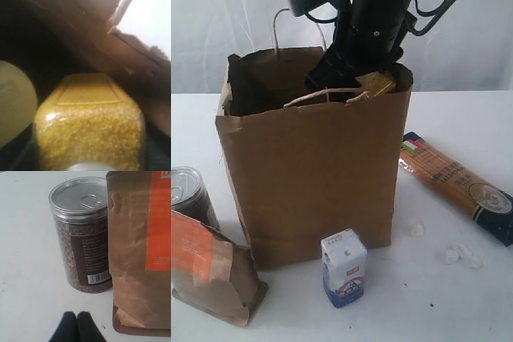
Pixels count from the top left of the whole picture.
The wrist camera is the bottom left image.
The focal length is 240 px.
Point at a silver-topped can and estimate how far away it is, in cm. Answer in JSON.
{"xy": [81, 232], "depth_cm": 23.9}
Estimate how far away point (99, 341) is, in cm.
8.9
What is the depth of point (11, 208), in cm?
51.1
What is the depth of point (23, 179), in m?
0.620
